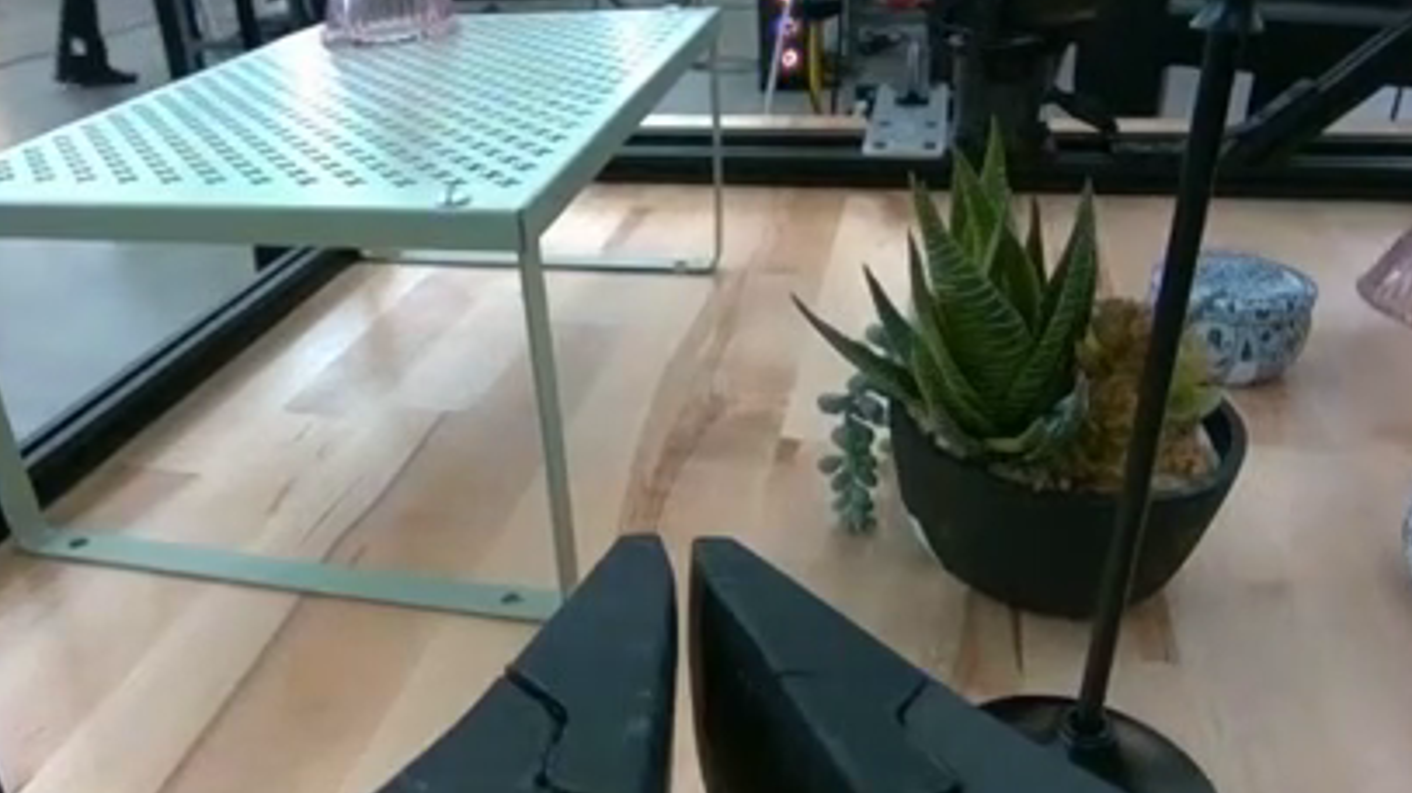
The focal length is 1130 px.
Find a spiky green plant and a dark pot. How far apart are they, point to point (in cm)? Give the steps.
Spiky green plant: at (972, 363), depth ≈ 33.9 cm
Dark pot: at (1010, 533), depth ≈ 33.8 cm
Gap across the image ≈ 5.2 cm
Depth gap = 33.9 - 33.8 = 0.1 cm
Distance = sqrt(gap across the image^2 + depth gap^2) = sqrt(5.2^2 + 0.1^2) = 5.2 cm
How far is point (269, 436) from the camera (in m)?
0.49
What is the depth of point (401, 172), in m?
0.35
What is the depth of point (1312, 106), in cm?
67.2
